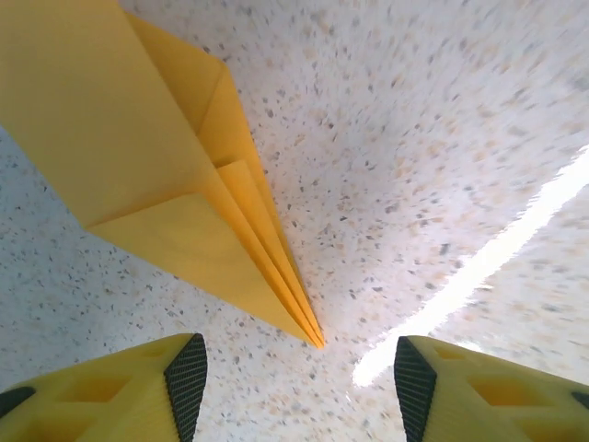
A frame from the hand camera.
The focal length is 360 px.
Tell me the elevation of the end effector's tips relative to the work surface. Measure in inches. 3.0 in
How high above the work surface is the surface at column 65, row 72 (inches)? 1.2 in
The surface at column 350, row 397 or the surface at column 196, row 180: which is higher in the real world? the surface at column 196, row 180
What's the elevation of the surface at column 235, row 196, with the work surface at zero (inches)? 0.8 in
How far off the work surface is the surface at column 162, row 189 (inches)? 0.7 in
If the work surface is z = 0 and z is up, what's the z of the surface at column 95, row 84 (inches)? 1.2 in
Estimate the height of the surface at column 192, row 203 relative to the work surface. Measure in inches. 1.0 in
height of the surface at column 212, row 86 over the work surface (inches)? 0.0 in
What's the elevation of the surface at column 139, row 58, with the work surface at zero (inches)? 1.4 in
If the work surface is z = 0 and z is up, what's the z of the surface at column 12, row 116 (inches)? 0.7 in
